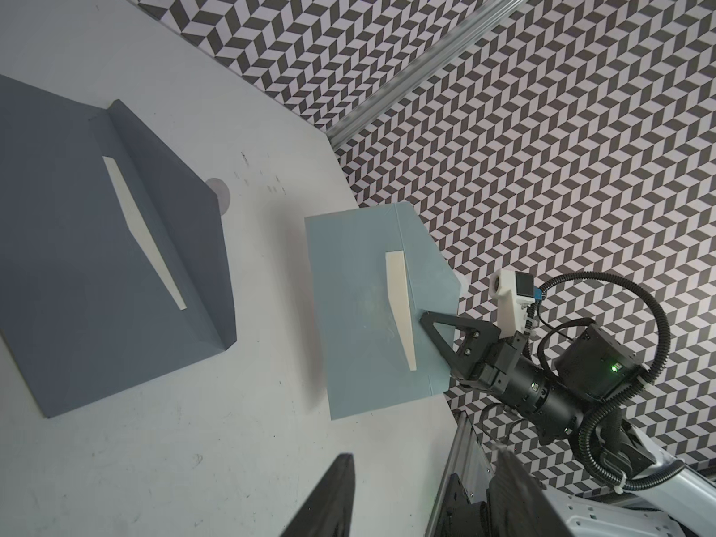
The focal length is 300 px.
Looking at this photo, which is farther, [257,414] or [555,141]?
[555,141]

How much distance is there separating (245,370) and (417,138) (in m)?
0.622

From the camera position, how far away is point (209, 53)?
518mm

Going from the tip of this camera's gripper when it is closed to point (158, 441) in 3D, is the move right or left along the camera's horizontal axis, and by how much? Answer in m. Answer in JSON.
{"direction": "left", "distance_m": 0.151}

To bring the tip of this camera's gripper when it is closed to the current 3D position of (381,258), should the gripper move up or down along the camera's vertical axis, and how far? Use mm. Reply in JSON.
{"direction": "up", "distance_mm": 66}

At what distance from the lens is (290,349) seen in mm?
358

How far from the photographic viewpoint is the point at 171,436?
0.765ft

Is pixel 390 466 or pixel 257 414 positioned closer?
pixel 257 414

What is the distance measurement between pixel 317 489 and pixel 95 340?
0.224m

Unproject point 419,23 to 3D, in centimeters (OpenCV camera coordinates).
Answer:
(12.9, -45.5, 61.5)

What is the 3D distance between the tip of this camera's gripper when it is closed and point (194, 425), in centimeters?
21.7

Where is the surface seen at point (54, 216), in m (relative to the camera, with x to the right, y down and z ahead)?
(-0.204, -0.032, 0.251)

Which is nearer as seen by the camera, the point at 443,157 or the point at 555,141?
the point at 555,141

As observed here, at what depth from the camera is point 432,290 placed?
0.336 meters

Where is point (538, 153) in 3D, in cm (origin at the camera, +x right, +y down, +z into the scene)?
(39.1, -23.2, 60.4)

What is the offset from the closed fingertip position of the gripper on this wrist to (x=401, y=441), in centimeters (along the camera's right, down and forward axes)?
(5.1, 19.5, 35.4)

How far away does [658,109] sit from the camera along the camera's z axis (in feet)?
1.664

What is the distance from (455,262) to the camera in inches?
27.09

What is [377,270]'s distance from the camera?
1.133 ft

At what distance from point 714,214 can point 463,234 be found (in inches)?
18.68

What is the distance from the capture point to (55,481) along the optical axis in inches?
7.32

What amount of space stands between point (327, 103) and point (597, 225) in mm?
629

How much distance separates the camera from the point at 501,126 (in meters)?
0.637

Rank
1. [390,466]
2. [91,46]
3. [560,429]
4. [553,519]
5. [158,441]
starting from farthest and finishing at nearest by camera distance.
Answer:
[390,466]
[91,46]
[560,429]
[158,441]
[553,519]

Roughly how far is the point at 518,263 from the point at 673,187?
31.6 centimetres

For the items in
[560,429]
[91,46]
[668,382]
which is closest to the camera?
[560,429]

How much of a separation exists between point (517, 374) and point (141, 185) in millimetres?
399
